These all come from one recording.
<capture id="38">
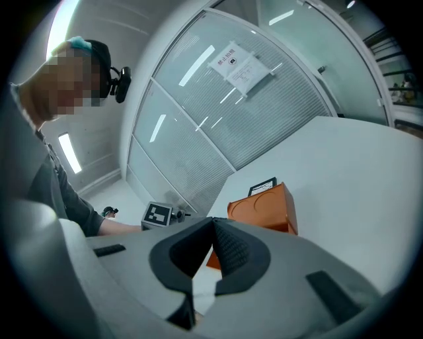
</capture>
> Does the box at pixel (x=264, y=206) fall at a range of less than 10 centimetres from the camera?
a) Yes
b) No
b)
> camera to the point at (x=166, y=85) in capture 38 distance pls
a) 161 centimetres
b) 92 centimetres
b)
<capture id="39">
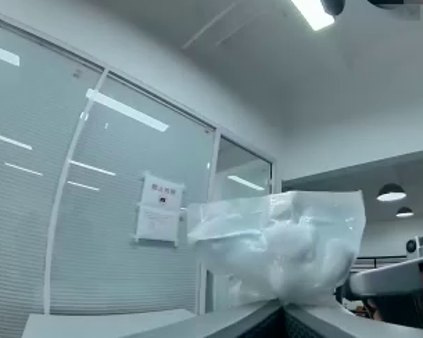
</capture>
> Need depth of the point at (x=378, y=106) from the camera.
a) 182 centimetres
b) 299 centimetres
a)
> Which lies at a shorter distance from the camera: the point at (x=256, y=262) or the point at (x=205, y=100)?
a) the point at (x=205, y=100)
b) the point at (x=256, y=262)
b)
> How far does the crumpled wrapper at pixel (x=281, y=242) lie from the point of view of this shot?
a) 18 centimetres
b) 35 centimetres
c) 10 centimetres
c)
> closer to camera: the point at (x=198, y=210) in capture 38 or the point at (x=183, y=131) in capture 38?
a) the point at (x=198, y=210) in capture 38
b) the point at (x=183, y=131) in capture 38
b)
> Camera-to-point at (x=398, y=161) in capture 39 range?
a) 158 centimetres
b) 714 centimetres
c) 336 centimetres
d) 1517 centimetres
a)
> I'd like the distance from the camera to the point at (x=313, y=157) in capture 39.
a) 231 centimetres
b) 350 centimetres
a)
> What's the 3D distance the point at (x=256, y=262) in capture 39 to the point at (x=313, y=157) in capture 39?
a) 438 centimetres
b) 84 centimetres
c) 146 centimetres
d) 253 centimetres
d)
